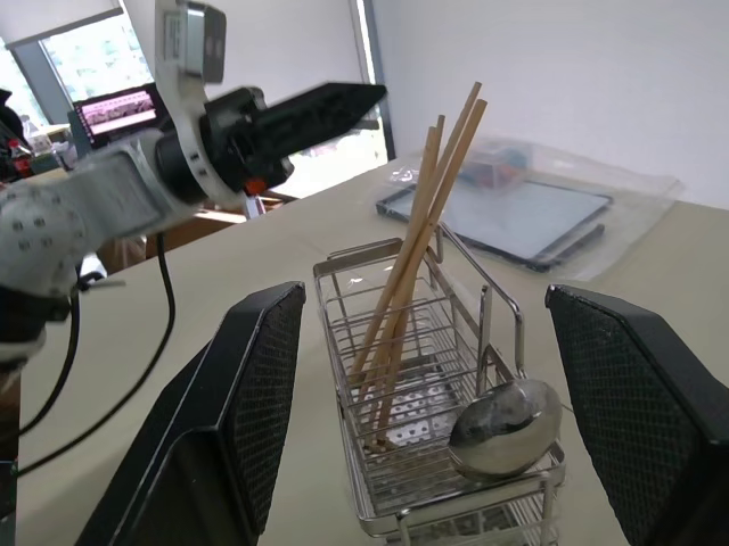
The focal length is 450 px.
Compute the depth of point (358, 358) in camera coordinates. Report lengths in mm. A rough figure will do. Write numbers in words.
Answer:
Three hundred eight millimetres
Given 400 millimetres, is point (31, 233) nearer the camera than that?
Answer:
Yes
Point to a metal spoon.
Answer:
(508, 427)
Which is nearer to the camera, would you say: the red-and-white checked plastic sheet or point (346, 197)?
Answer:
Not visible
